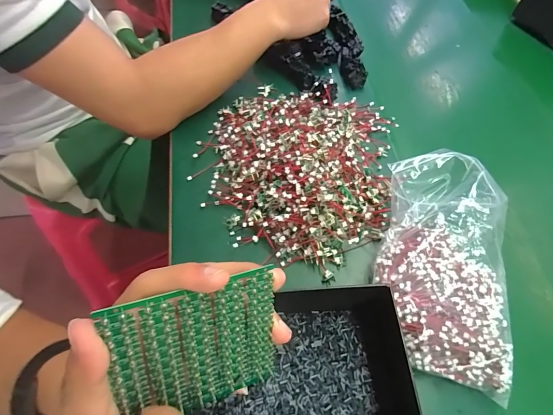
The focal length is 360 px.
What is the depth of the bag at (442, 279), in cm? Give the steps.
Endpoints: (437, 151), (445, 379)
Actual size ≈ 22.8 cm
Apparent size = √((445 - 437)² + (379 - 151)²) = 228 px
Depth = focal length × actual size / apparent size = 360 × 22.8 / 228 = 36.0 cm
